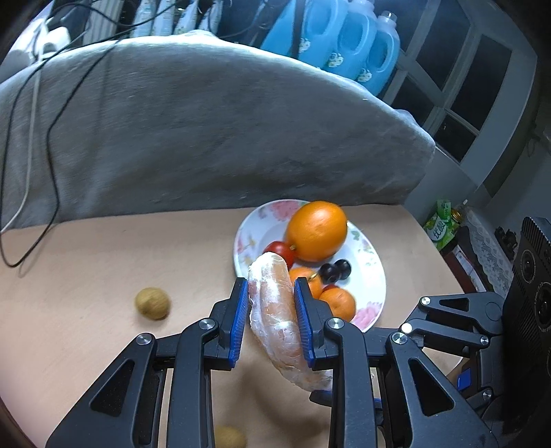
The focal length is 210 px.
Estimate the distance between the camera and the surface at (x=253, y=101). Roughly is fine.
about 169 mm
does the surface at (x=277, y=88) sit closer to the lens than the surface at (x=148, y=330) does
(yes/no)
no
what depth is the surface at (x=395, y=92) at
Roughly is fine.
about 1000 mm
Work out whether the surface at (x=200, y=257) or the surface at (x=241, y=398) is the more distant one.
the surface at (x=200, y=257)
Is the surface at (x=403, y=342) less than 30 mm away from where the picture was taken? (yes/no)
no
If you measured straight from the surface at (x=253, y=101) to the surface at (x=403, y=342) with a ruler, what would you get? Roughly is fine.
about 204 mm
